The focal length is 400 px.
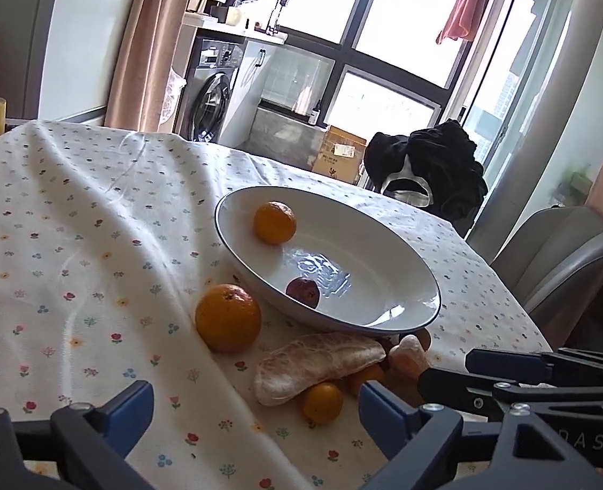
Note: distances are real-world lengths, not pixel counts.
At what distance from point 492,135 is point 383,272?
1.511m

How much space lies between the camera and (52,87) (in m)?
0.826

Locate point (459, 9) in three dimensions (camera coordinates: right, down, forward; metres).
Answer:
(0.897, -1.315, 1.794)

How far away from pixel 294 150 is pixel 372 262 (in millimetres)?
2705

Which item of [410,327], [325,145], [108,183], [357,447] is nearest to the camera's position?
[357,447]

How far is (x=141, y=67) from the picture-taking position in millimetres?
1115

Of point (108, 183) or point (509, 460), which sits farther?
point (108, 183)

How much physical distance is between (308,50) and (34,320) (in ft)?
9.572

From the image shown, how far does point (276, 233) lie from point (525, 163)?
1.263m

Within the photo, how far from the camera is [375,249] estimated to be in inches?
16.19

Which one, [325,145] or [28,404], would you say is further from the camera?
[325,145]

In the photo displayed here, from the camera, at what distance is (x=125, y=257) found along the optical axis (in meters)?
0.276

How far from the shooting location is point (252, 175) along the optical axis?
0.527 metres

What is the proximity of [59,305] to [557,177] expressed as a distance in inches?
60.72

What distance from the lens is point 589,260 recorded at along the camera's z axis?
87.0cm

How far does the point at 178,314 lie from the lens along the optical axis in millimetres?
243

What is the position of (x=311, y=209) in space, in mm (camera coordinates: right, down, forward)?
(11, -37, 422)

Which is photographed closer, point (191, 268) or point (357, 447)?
point (357, 447)

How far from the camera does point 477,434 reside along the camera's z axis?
87mm

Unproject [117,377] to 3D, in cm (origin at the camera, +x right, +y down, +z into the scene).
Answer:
(-10.4, 7.4, 19.8)

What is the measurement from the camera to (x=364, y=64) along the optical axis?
267.2 cm

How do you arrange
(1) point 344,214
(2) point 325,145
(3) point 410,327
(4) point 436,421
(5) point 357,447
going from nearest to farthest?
(4) point 436,421 < (5) point 357,447 < (3) point 410,327 < (1) point 344,214 < (2) point 325,145

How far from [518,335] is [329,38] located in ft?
9.093
